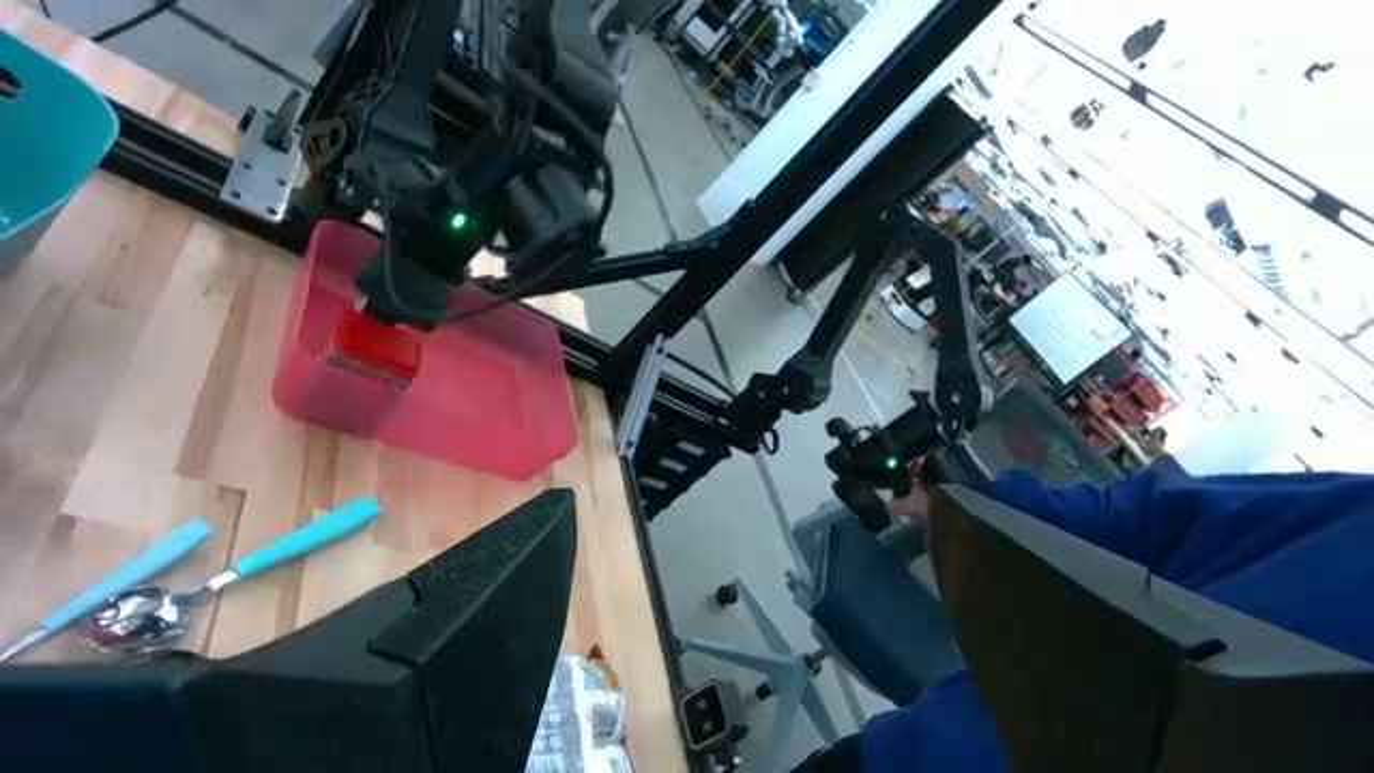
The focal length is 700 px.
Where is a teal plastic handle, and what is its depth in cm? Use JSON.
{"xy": [327, 529], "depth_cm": 48.0}
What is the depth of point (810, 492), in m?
3.247
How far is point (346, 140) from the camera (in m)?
0.589
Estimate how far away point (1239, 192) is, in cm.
379.8
